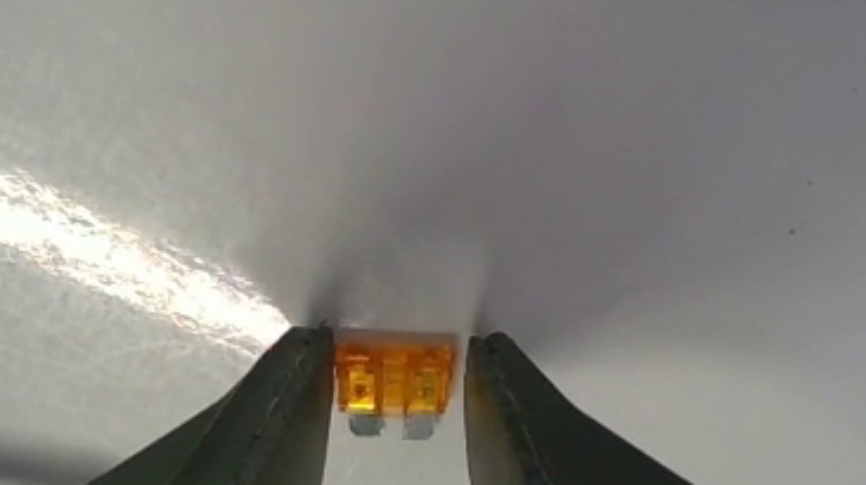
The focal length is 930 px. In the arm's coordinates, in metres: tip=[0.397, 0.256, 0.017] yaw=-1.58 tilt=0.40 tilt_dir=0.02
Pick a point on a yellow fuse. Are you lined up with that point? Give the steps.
Yellow fuse: pixel (393, 372)
Spot straight below the gripper: (378, 348)
Offset right in the image ≈ 0.003 m
Offset up in the image ≈ -0.004 m
Image right, in the arm's axes = (cos(yaw), sin(yaw)) = (cos(-1.58), sin(-1.58)) = (-0.009, -1.000)
Image up, in the arm's axes = (-sin(yaw), cos(yaw)) = (1.000, -0.009)
Move = offset right × image right + offset up × image up = 0.003 × (-0.009, -1.000) + (-0.004) × (1.000, -0.009) = (-0.004, -0.003) m
New position = tip + move = (0.397, 0.256) + (-0.004, -0.003) = (0.393, 0.253) m
Length of the move = √((-0.004)² + (-0.003)²) = 0.005 m
Lined up (within 0.02 m)? 0.005 < 0.02, so yes
